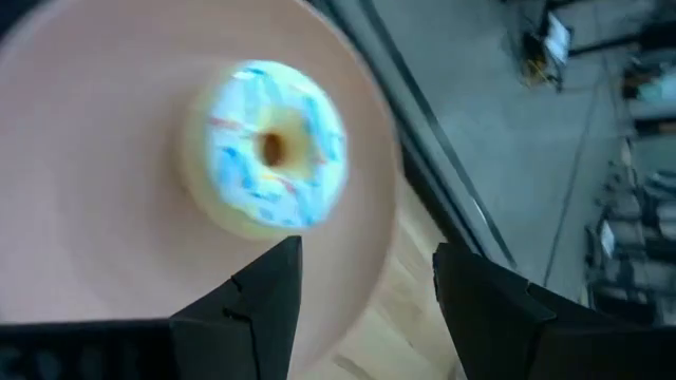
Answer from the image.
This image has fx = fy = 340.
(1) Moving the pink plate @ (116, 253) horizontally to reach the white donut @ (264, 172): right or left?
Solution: Right.
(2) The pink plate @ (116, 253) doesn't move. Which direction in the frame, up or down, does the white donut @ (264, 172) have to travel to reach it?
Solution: Down.
